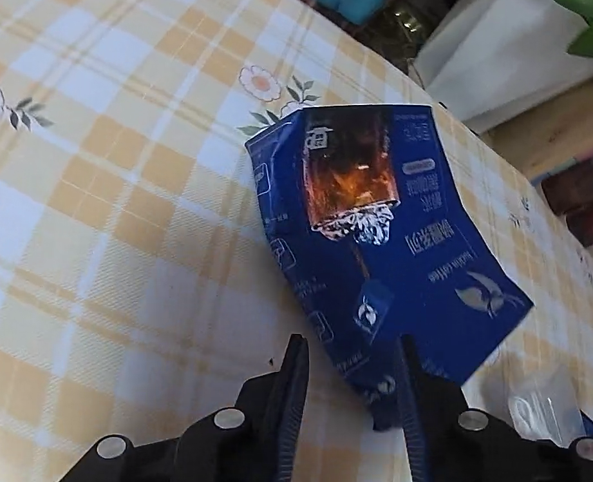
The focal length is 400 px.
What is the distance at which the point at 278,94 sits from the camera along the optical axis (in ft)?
0.719

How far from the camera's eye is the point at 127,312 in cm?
13.2

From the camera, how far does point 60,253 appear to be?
12.5 cm

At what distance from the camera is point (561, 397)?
18.7 centimetres

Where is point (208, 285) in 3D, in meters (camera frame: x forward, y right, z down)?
(0.154, -0.035, 0.017)

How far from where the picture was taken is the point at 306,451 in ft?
0.479

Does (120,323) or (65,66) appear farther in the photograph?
(65,66)

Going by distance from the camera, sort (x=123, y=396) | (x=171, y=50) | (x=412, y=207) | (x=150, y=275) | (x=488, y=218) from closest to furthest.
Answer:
(x=123, y=396)
(x=150, y=275)
(x=171, y=50)
(x=412, y=207)
(x=488, y=218)

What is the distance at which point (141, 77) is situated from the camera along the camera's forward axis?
0.564 feet

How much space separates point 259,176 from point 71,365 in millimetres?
105

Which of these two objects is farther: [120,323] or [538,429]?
[538,429]

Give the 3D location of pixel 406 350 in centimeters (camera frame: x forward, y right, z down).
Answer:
(10.7, 3.1, 3.1)

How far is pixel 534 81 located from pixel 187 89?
0.324 metres

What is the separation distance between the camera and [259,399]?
88 millimetres

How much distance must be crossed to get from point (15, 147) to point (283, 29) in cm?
19.2

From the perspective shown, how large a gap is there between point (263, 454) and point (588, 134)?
42.8cm

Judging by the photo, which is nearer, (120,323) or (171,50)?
(120,323)

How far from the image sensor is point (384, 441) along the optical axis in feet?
0.548

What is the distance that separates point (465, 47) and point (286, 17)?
19.0 centimetres

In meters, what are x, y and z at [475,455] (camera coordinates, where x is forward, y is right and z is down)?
(0.064, 0.034, 0.043)

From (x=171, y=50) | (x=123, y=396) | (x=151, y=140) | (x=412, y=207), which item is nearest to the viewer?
(x=123, y=396)

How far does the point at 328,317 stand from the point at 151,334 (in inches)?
2.73

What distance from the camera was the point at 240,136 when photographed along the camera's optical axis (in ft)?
0.628
